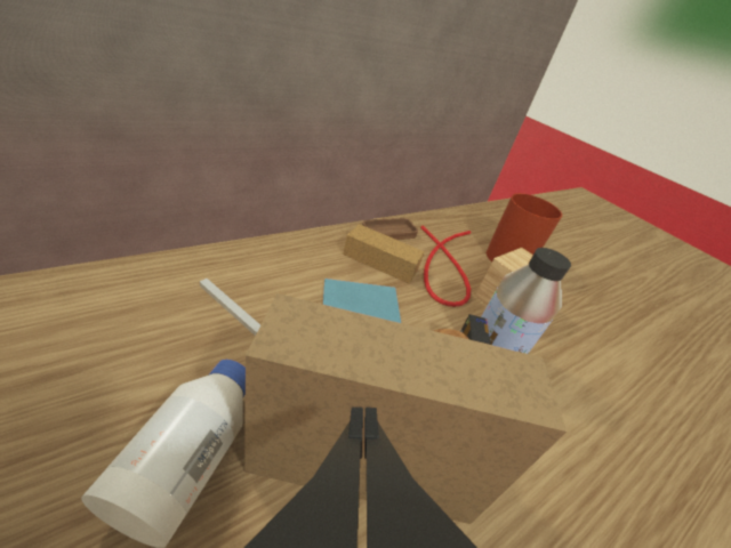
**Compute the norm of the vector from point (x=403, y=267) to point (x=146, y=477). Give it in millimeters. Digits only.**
316

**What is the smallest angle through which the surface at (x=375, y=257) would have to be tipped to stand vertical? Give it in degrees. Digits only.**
0

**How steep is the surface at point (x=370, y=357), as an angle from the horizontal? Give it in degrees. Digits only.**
0

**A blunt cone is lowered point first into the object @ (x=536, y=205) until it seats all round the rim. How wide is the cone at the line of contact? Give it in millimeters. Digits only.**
65

